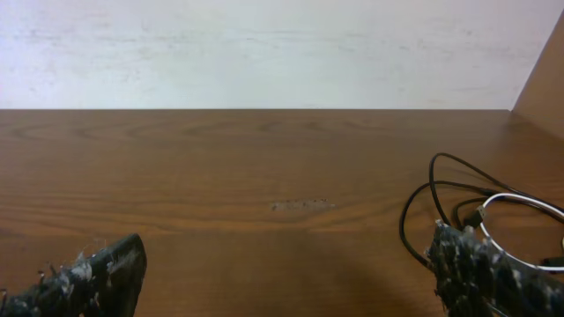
Input: Give me the range from the camera to the spot at pixel (x=376, y=237). In cm, please. A rough figure will do.
Output: 32 cm
Input: Could you work out the distance between the spot at pixel (x=376, y=237) and the spot at pixel (x=41, y=143) in cm? A rough figure will do.
Output: 54 cm
Input: Between the spot at pixel (x=538, y=14) and the spot at pixel (x=18, y=177), which is nearer the lens?
Output: The spot at pixel (x=18, y=177)
Input: Can you measure the spot at pixel (x=486, y=12) to the spot at pixel (x=18, y=177) in cm? A rough figure will do.
Output: 83 cm
Input: Tell me which of the spot at pixel (x=486, y=12) and the spot at pixel (x=86, y=209) sits nearer to the lens.
Output: The spot at pixel (x=86, y=209)
Input: Between the spot at pixel (x=538, y=14) and the spot at pixel (x=86, y=209), what's the distance in cm? A rough figure will do.
Output: 83 cm
